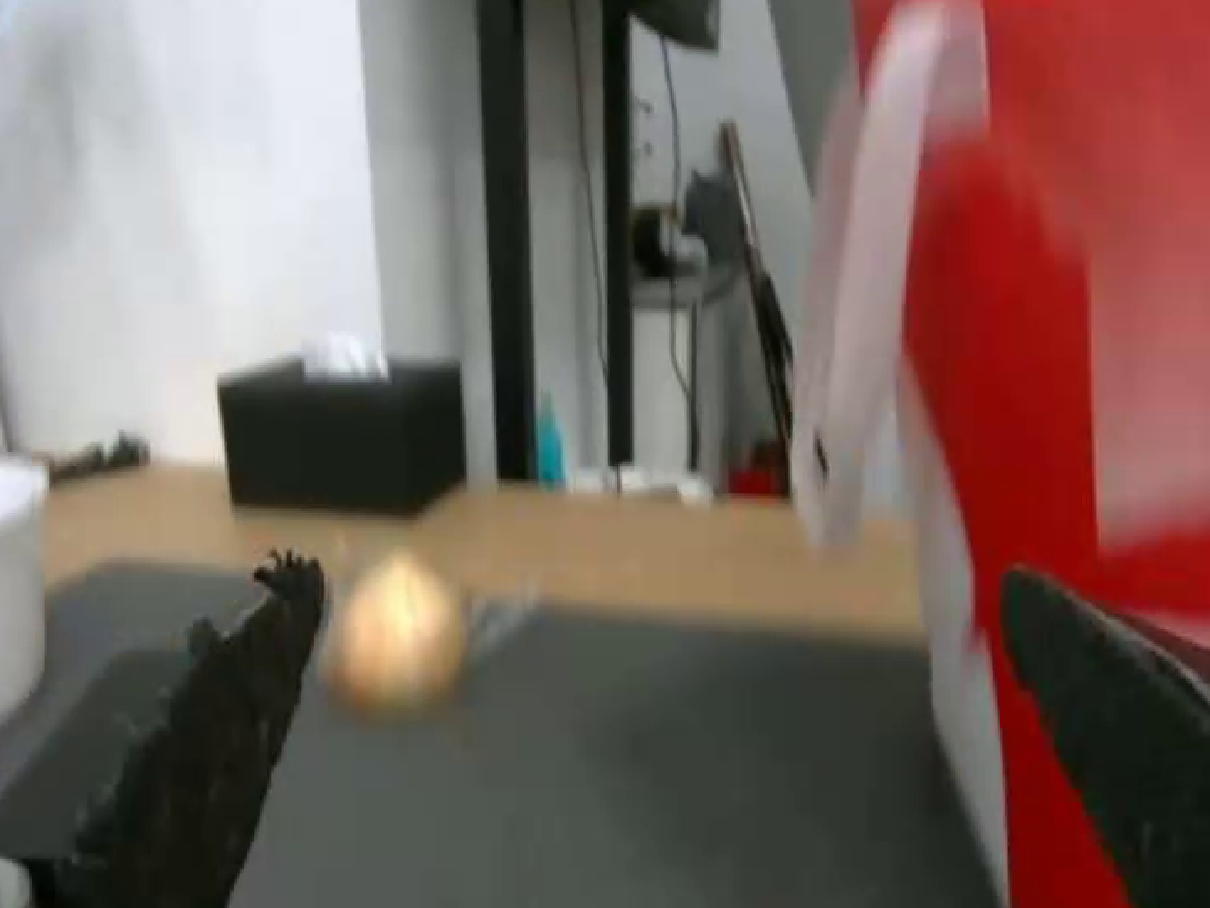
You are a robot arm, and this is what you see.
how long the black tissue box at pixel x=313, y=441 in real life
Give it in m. approximately 0.225 m
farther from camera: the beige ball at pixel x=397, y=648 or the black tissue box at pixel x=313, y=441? the black tissue box
